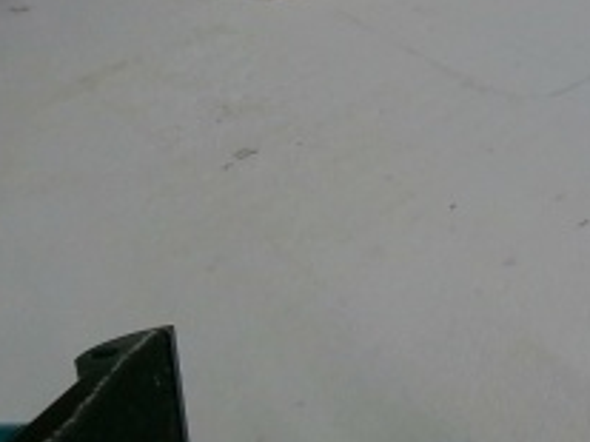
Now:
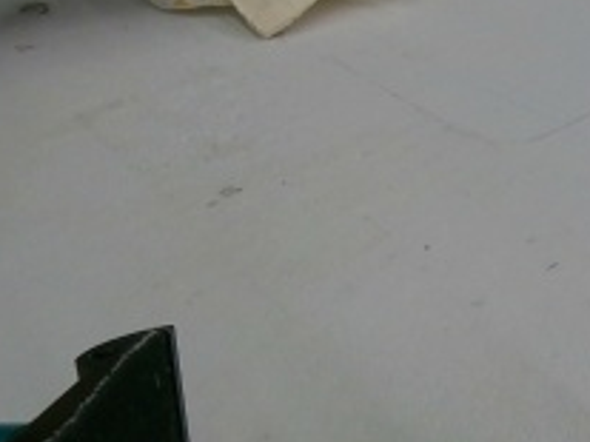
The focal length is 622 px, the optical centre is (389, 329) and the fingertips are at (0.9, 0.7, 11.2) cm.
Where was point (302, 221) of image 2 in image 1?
[321, 182]
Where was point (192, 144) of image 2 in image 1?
[202, 105]
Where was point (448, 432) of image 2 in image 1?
[486, 394]
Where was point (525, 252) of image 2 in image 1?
[555, 209]
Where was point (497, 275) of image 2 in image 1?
[527, 233]
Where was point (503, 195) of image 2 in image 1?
[528, 151]
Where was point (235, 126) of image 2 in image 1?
[245, 86]
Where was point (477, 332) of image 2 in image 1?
[510, 291]
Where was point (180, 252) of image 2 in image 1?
[197, 217]
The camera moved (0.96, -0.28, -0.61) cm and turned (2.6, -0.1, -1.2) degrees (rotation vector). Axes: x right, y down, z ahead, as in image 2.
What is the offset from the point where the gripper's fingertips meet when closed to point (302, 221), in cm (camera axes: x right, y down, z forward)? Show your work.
In image 1: (321, 182)
Lens distortion: small
Corrected for the turn = (321, 182) rotated by (-2.6, 0.1, 1.2) degrees = (326, 210)
Disparity in x = 326 − 302 = 24 px
Pixels from centre = 326 − 389 = -63 px
Depth = (focal length × move right − pixels from centre × move ahead) ÷ disparity = (622 × 0.96 − (-63) × (-0.61)) ÷ 24 = (597.12 − 38.43) ÷ 24 = 558.69 ÷ 24 = 23.3 cm
Right of the camera = (x − centre x) × depth ÷ focal length = (302 − 389) × 23.3 ÷ 622 = -3.3 cm
Down from the camera = (y − centre y) × depth ÷ focal length = (221 − 329) × 23.3 ÷ 622 = -4.0 cm
Offset = (right, down, depth) − fingertips = (-3.3, -4.0, 23.3) − (0.9, 0.7, 11.2) = (-4.2, -4.7, 12.1) cm
Between the fingers? no
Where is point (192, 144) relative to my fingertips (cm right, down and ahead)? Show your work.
In image 1: (202, 105)
Lens distortion: small
Corrected for the turn = (202, 105) rotated by (-2.6, 0.1, 1.2) degrees = (210, 133)
Disparity in x = 210 − 192 = 18 px
Pixels from centre = 210 − 389 = -179 px
Depth = (focal length × move right − pixels from centre × move ahead) ÷ disparity = (622 × 0.96 − (-179) × (-0.61)) ÷ 18 = (597.12 − 109.19) ÷ 18 = 487.93 ÷ 18 = 27.1 cm
Right of the camera = (x − centre x) × depth ÷ focal length = (192 − 389) × 27.1 ÷ 622 = -8.6 cm
Down from the camera = (y − centre y) × depth ÷ focal length = (144 − 329) × 27.1 ÷ 622 = -8.1 cm
Offset = (right, down, depth) − fingertips = (-8.6, -8.1, 27.1) − (0.9, 0.7, 11.2) = (-9.5, -8.8, 15.9) cm
Between the fingers? no
